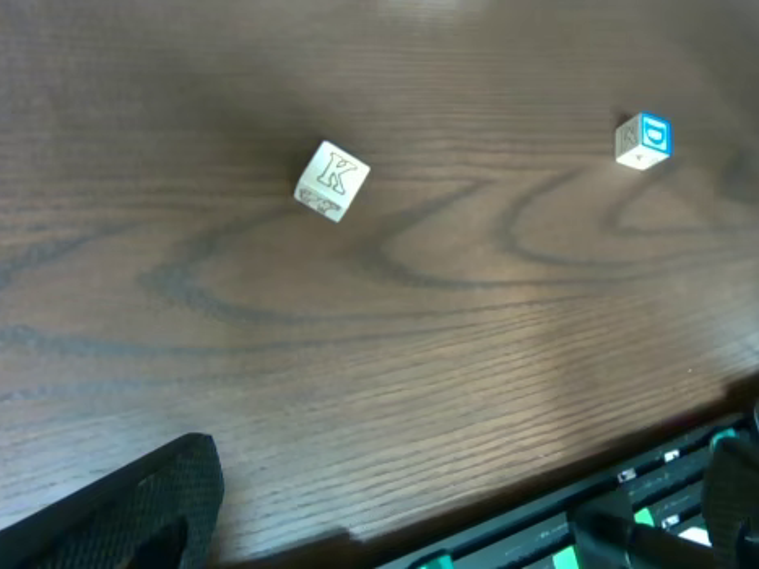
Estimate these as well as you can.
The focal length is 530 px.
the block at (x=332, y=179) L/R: left
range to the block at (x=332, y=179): 29.6 cm
